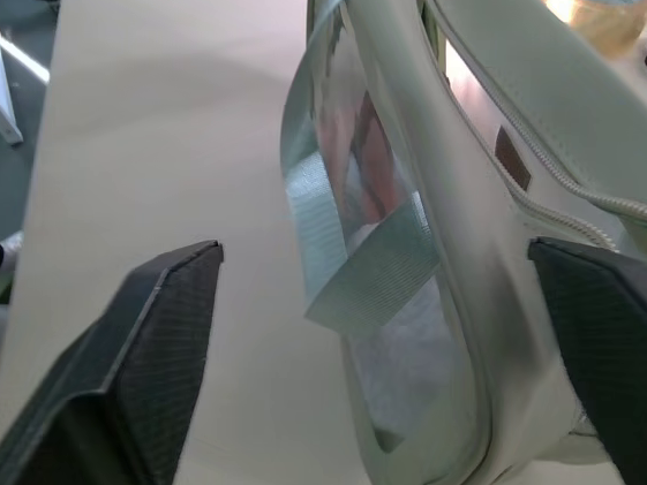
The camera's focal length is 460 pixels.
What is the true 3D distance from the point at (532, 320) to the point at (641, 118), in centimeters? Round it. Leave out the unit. 7
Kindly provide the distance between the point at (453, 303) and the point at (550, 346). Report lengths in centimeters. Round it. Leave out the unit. 2
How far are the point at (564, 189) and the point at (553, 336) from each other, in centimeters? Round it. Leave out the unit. 5
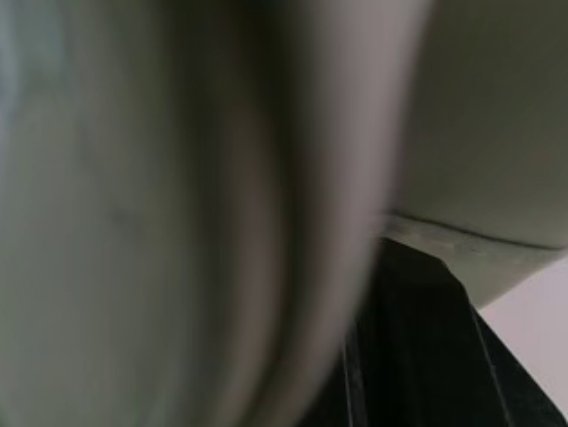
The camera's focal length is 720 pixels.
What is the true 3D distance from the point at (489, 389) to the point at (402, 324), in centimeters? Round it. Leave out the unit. 1
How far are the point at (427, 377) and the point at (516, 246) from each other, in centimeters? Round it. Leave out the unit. 4
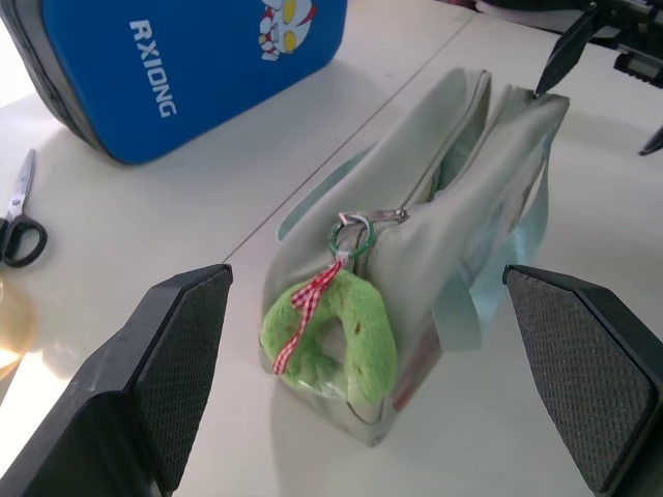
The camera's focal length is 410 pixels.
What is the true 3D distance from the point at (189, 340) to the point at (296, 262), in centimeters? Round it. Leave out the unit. 12
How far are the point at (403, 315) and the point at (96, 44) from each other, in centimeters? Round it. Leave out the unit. 32
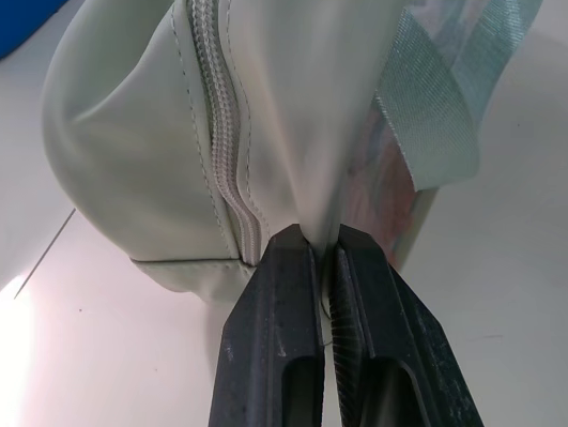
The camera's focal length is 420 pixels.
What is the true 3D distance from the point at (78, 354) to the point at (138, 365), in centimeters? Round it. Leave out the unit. 3
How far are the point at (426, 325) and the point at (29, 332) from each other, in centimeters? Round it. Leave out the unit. 23
